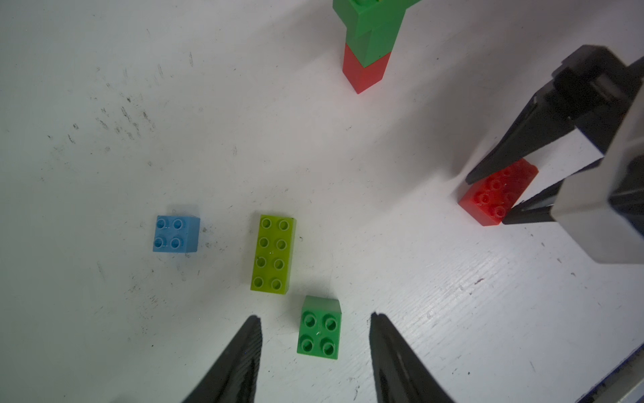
- What's the left-right, up-down, front-back correction to get the jaws on the green toy brick @ (x=372, y=45)? Use cm.
- right: 4.5 cm / up: 11.0 cm / forward: 16.1 cm
- is the blue block on the gripper's right side
Yes or no?
- no
- If the end effector travels 4.8 cm straight along where it's pointed, does it stop short of the blue block? Yes or no?
- yes
